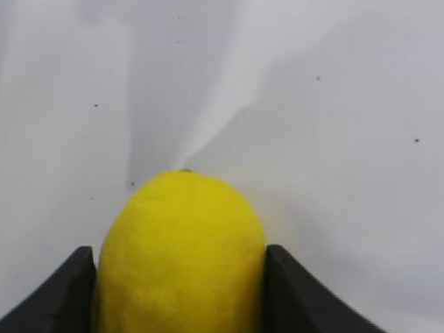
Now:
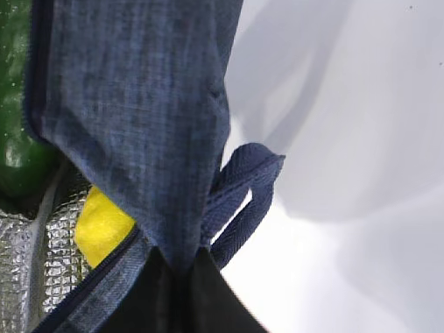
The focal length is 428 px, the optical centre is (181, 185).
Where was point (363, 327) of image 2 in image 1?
out of view
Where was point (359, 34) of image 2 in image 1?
[34, 137]
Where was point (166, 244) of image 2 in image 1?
moved
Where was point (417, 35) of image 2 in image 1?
[94, 144]
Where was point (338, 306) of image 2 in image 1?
out of view
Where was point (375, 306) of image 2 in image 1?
out of view
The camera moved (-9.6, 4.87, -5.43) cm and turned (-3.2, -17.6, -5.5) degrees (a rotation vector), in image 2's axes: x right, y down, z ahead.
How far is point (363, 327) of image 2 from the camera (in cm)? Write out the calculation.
Same point in image 1: out of view, so can't triangulate
Estimated depth ≈ 22.6 cm
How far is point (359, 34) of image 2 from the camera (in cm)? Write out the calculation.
Same point in image 1: (34, 137)
Lens distortion: small
With the camera's turn undone = (34, 137) rotated by (3.2, 17.6, 5.5) degrees = (176, 109)
Parallax in x = 176 - 359 = -183 px
Pixels from centre = 176 - 181 = -5 px
Depth = (focal length * move right - pixels from centre * move ahead) / parallax = (428 * (-9.6) - (-5) * (-5.43)) / (-183) = (-4108.8 - 27.15) / (-183) = -4135.95 / (-183) = 22.6 cm
